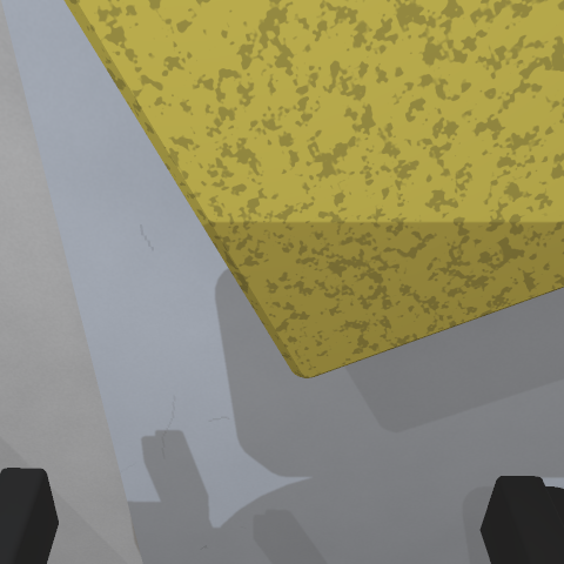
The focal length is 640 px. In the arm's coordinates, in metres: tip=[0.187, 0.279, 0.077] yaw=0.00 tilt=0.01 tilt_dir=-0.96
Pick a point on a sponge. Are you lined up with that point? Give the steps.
Sponge: at (391, 153)
Going straight down, the gripper lands at: (264, 289)
Offset right in the image: about 0.016 m
Offset up in the image: about 0.048 m
Image right, in the arm's axes = (cos(yaw), sin(yaw)) = (cos(0.00), sin(0.00)) = (1.000, 0.000)
Image up, in the arm's axes = (-sin(yaw), cos(yaw)) = (0.000, 1.000)
Move = offset right * image right + offset up * image up = 0.016 * (1.000, 0.000) + 0.048 * (0.000, 1.000) = (0.016, 0.048) m
New position = tip + move = (0.187, 0.279) + (0.016, 0.048) = (0.203, 0.327) m
Distance to move = sqrt(0.016^2 + 0.048^2) = 0.051 m
Lined up (within 0.02 m)? 0.051 >= 0.02, so no
